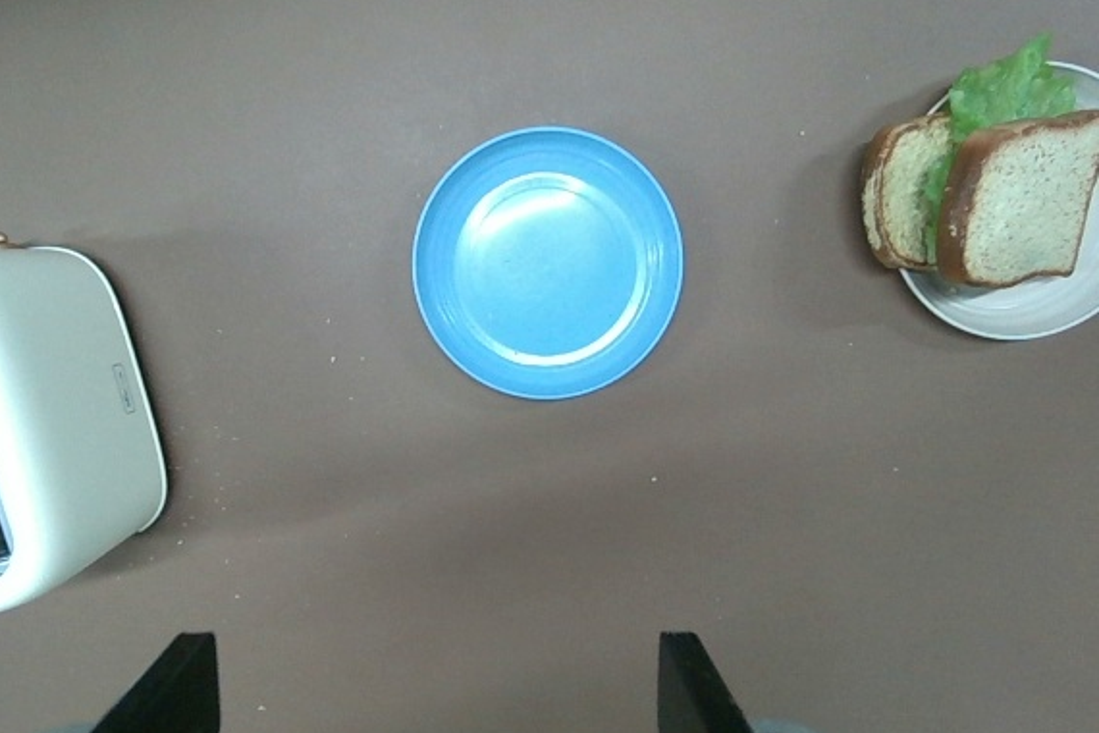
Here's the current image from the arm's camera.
In a right-to-left scan of the image, is the toaster met before or after the midpoint?
Answer:
After
If the camera had to dodge the toaster, which way should it dodge, left or right?
Answer:
Right
